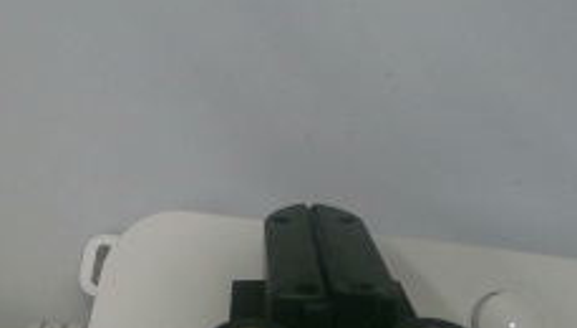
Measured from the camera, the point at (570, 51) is eighteen centimetres away.
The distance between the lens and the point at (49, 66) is sixteen centimetres.
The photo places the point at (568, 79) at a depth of eighteen centimetres.
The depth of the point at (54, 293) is fourteen centimetres.
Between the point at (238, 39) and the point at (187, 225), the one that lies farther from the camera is the point at (238, 39).
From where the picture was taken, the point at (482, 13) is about eighteen centimetres away.
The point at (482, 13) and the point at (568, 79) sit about three centimetres from each other.
